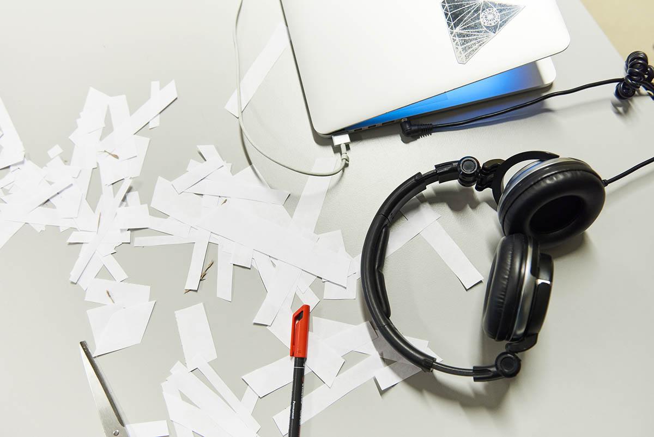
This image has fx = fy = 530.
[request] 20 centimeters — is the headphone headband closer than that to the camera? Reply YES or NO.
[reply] NO.
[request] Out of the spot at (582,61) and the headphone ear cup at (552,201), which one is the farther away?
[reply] The spot at (582,61), I'd say.
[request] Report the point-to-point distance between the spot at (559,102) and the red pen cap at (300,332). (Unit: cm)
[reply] Roughly 32 centimeters in a straight line.
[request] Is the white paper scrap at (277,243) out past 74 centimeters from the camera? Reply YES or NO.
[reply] NO.
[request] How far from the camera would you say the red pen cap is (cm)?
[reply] Approximately 45 centimeters.
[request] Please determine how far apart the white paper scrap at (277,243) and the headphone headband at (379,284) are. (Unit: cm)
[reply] About 10 centimeters.
